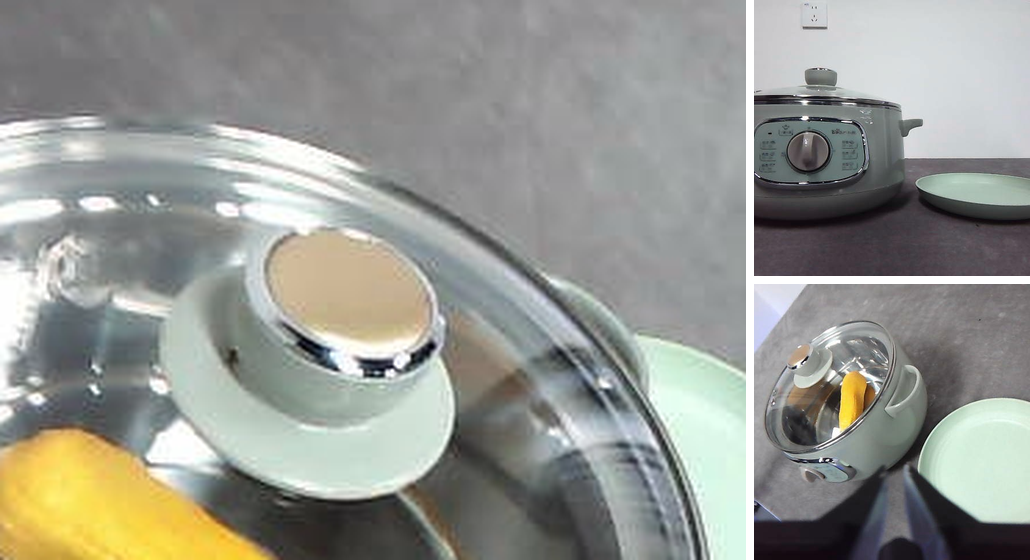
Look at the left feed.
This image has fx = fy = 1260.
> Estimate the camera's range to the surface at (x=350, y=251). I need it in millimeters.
That's 297 millimeters.
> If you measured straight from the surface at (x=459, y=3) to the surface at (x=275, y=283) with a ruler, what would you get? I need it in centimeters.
Straight line: 56.8 centimeters.
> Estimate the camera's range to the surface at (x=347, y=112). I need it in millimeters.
682 millimeters from the camera.
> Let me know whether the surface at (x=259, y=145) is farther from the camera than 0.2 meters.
yes
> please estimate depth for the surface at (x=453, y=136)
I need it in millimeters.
That's 701 millimeters.
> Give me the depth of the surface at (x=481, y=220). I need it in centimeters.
I'd estimate 65.4 centimeters.
